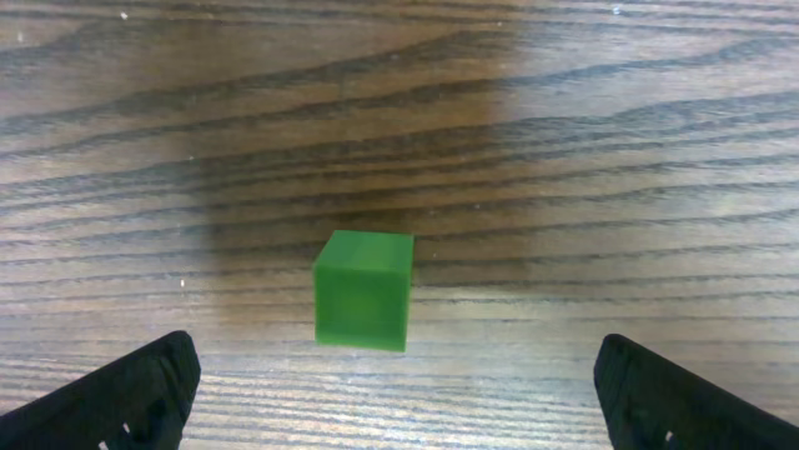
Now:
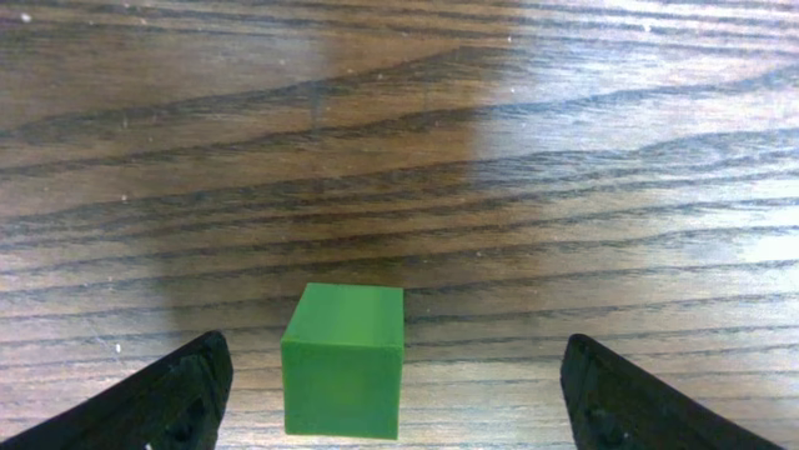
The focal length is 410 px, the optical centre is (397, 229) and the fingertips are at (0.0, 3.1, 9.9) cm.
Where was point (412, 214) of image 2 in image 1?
[421, 171]
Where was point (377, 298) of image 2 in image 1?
[391, 241]
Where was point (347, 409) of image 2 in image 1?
[365, 323]
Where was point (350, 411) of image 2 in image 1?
[367, 325]
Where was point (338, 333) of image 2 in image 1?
[358, 261]
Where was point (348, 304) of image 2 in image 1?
[367, 244]
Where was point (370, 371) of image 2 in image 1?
[383, 291]
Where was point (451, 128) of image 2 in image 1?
[452, 99]
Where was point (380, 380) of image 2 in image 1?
[391, 299]
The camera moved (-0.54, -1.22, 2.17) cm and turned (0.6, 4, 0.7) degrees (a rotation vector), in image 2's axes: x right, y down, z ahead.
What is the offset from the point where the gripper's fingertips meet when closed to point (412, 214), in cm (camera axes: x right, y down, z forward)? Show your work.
Same point in image 1: (421, 171)
Lens distortion: small
Corrected for the turn = (421, 171) rotated by (-0.6, -4, -0.7) degrees = (392, 175)
Parallax in y = 175 − 214 = -39 px
Pixels from centre = 175 − 229 = -54 px
Depth = (focal length × move down − pixels from centre × move ahead) ÷ parallax = (410 × (-1.22) − (-54) × 2.17) ÷ (-39) = (-500.2 − (-117.18)) ÷ (-39) = -383.02 ÷ (-39) = 9.8 cm
Right of the camera = (x − centre x) × depth ÷ focal length = (412 − 397) × 9.8 ÷ 410 = 0.4 cm
Down from the camera = (y − centre y) × depth ÷ focal length = (214 − 229) × 9.8 ÷ 410 = -0.4 cm
From the fingertips = (right, down, depth) − fingertips = (0.4, -0.4, 9.8) − (0.0, 3.1, 9.9) = (0.4, -3.5, -0.1) cm
If I closed now, would that point be between the fingertips? no
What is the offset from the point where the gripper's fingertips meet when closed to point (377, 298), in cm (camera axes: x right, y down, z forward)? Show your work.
Same point in image 1: (391, 241)
Lens distortion: small
Corrected for the turn = (391, 241) rotated by (-0.6, -4, -0.7) degrees = (362, 246)
Parallax in y = 246 − 298 = -52 px
Pixels from centre = 246 − 229 = 17 px
Depth = (focal length × move down − pixels from centre × move ahead) ÷ parallax = (410 × (-1.22) − 17 × 2.17) ÷ (-52) = (-500.2 − 36.89) ÷ (-52) = -537.09 ÷ (-52) = 10.3 cm
Right of the camera = (x − centre x) × depth ÷ focal length = (377 − 397) × 10.3 ÷ 410 = -0.5 cm
Down from the camera = (y − centre y) × depth ÷ focal length = (298 − 229) × 10.3 ÷ 410 = 1.7 cm
From the fingertips = (right, down, depth) − fingertips = (-0.5, 1.7, 10.3) − (0.0, 3.1, 9.9) = (-0.5, -1.4, 0.4) cm
If I closed now, would that point be between the fingertips? maybe
